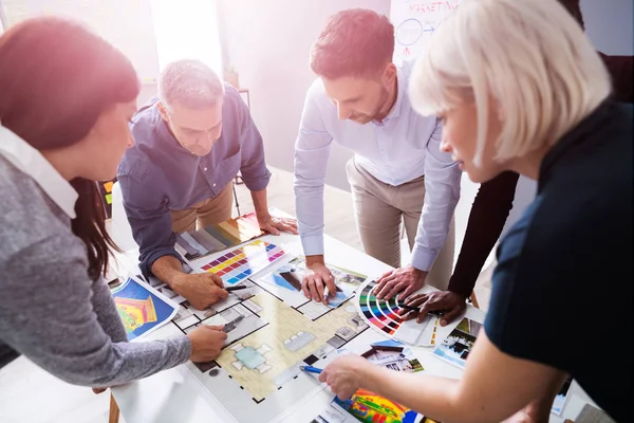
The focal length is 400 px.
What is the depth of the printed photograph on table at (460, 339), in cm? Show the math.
Edge pixels: (467, 318), (447, 361)
True span ≈ 11.4 cm
Span in pixels = √((467 - 447)² + (361 - 318)²) = 47 px
Depth = focal length × true span / span in pixels = 400 × 11.4 / 47 = 97.0 cm
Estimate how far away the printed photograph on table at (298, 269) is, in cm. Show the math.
Edge pixels: (261, 275), (351, 297)
True span ≈ 28.5 cm
Span in pixels = √((351 - 261)² + (297 - 275)²) = 93 px
Depth = focal length × true span / span in pixels = 400 × 28.5 / 93 = 122.6 cm
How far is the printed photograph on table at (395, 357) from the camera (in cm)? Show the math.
Edge pixels: (370, 347), (423, 368)
True span ≈ 13.3 cm
Span in pixels = √((423 - 370)² + (368 - 347)²) = 57 px
Depth = focal length × true span / span in pixels = 400 × 13.3 / 57 = 93.3 cm
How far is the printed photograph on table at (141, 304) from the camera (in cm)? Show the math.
Edge pixels: (125, 330), (177, 305)
True span ≈ 16.2 cm
Span in pixels = √((177 - 125)² + (330 - 305)²) = 58 px
Depth = focal length × true span / span in pixels = 400 × 16.2 / 58 = 111.7 cm
